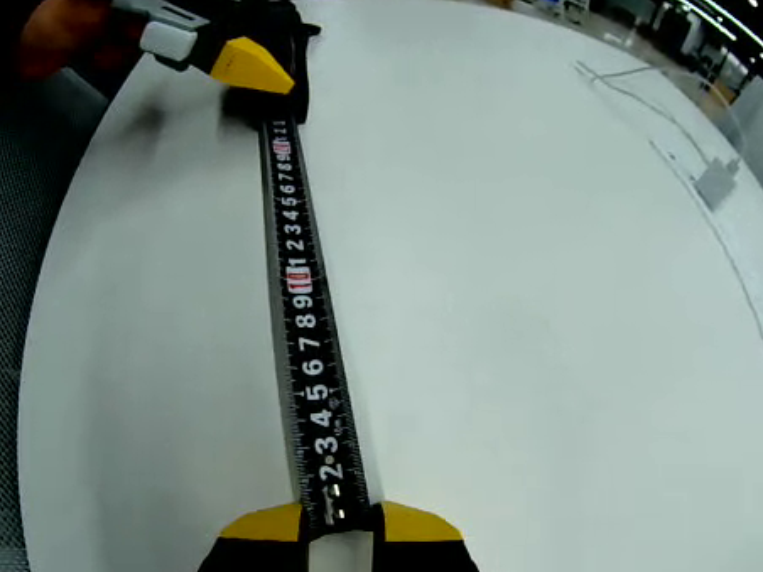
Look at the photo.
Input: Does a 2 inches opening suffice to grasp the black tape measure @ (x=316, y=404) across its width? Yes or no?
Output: yes
